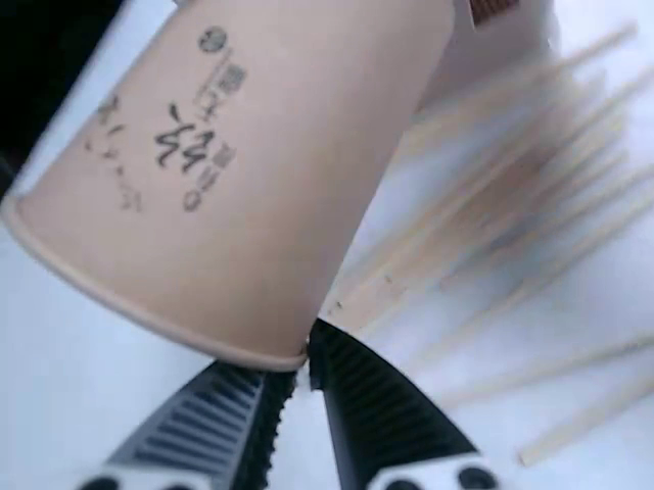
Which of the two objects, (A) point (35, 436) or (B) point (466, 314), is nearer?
(B) point (466, 314)

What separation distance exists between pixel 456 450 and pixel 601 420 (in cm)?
15.5

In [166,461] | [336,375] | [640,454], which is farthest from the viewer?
[640,454]

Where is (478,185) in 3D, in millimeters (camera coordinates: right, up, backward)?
(88, 35, -269)

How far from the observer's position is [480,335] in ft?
0.843

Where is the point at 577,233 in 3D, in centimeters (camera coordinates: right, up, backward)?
(13.2, 0.7, -24.4)

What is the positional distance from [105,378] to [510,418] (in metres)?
0.302

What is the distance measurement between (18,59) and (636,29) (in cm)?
67.7

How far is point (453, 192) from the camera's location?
10.81 inches

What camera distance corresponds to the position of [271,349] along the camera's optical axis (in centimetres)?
14.0

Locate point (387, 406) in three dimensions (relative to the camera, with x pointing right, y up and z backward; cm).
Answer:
(1.7, -4.6, -13.4)

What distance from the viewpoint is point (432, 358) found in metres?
0.266

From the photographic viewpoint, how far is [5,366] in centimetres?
42.9

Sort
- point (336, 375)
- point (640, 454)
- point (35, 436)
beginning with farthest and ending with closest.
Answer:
point (35, 436) → point (640, 454) → point (336, 375)

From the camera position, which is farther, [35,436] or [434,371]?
[35,436]

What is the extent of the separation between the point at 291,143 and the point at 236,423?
78mm

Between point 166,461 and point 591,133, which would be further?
point 591,133

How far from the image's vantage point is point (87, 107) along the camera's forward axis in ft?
1.413

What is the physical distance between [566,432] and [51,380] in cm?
39.4

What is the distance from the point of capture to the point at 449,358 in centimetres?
26.2

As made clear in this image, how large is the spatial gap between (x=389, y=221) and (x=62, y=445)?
1.071ft

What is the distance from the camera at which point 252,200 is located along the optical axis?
0.415 ft

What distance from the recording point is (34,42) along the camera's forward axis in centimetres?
58.7
